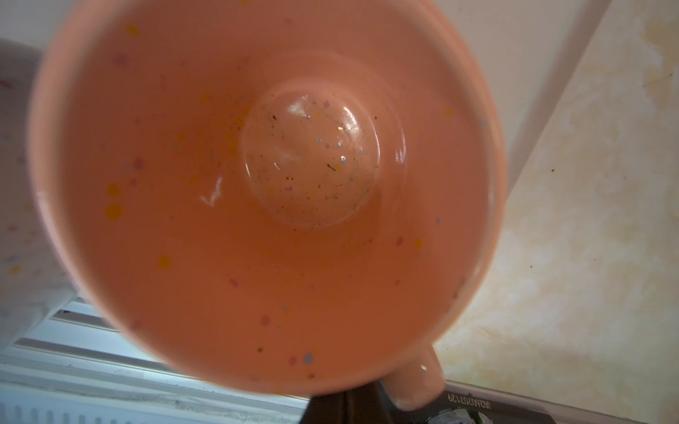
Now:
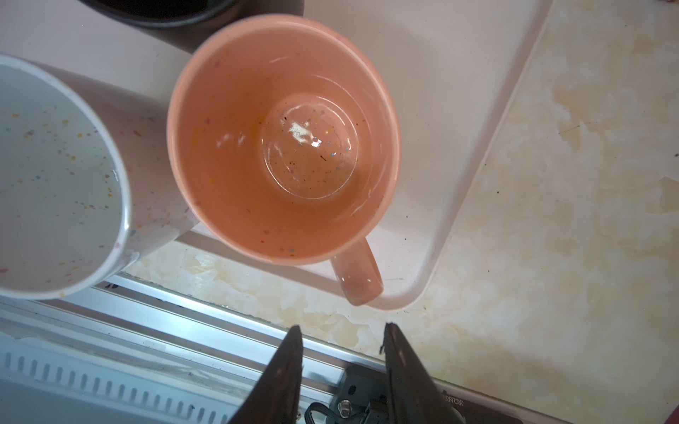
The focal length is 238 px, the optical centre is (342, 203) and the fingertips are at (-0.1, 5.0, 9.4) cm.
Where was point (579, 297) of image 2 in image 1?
[633, 289]
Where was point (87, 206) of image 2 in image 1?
out of view
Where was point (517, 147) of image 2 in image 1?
[585, 109]
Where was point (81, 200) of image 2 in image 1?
out of view
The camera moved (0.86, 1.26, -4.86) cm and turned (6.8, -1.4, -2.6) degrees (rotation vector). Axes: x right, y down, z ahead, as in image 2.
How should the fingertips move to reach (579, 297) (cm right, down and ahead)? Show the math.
Same point in image 1: (633, 289)
Lens distortion: small
With the camera's turn undone = (633, 289) rotated by (-6.8, 1.4, 2.6) degrees = (660, 341)
Disparity in x = 660 - 579 = 81 px
Pixels from centre = 660 - 342 = 318 px
Depth = (focal length · move right - pixels from centre · move ahead) / disparity = (238 · 0.86 - 318 · (-4.86)) / 81 = (204.68 - (-1545.48)) / 81 = 1750.16 / 81 = 21.6 cm
Right of the camera ≈ 21.5 cm
Down from the camera ≈ 8.1 cm
From the fingertips = (right, down, depth) - fingertips = (21.5, 8.1, 21.6) - (-0.1, 5.0, 9.4) = (21.6, 3.1, 12.2) cm
Would closing now pinch that exact spot? no
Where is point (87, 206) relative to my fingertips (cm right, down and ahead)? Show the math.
Same point in image 1: out of view, so can't triangulate
Depth by eye ≈ 15.6 cm
Right of the camera = (x - centre x) · depth / focal length = (87 - 342) · 15.6 / 238 = -16.7 cm
Down from the camera = (y - centre y) · depth / focal length = (206 - 203) · 15.6 / 238 = 0.2 cm
From the fingertips = (right, down, depth) - fingertips = (-16.7, 0.2, 15.6) - (-0.1, 5.0, 9.4) = (-16.6, -4.8, 6.2) cm
Would closing now pinch that exact spot? no
